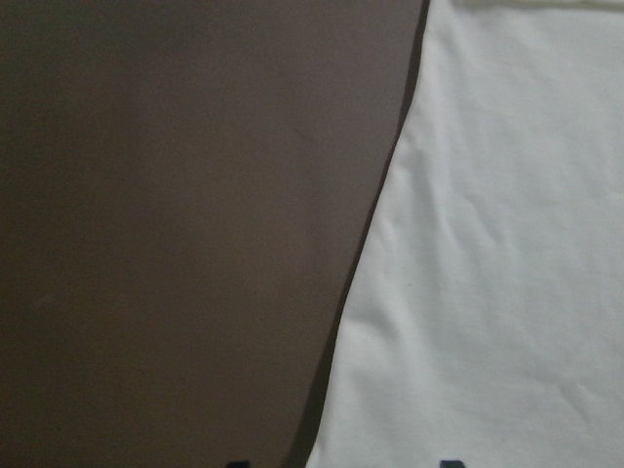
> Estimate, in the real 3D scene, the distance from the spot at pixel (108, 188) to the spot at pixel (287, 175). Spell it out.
three inches
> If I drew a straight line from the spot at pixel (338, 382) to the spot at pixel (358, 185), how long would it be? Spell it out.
three inches
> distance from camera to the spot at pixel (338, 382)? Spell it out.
seven inches
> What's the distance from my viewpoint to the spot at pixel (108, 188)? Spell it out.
seven inches
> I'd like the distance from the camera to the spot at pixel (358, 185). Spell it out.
seven inches
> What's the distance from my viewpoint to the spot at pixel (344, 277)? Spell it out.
seven inches
